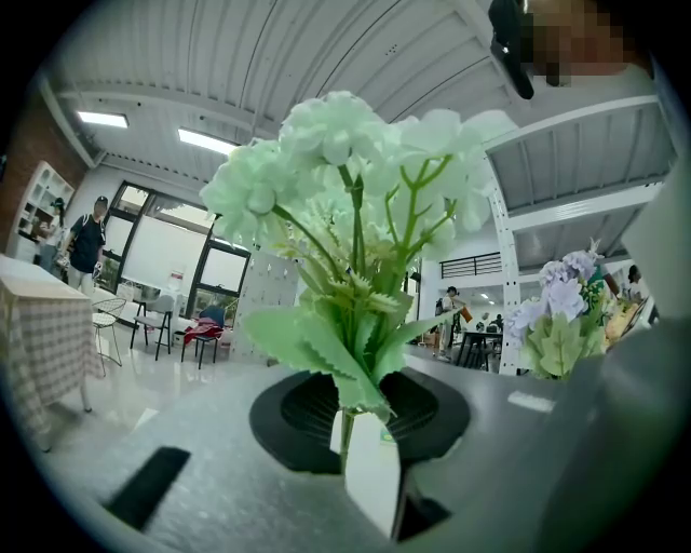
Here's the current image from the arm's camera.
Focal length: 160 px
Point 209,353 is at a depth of 1.8 meters.
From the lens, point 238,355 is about 2.0 meters away.
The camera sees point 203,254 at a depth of 2.5 meters.
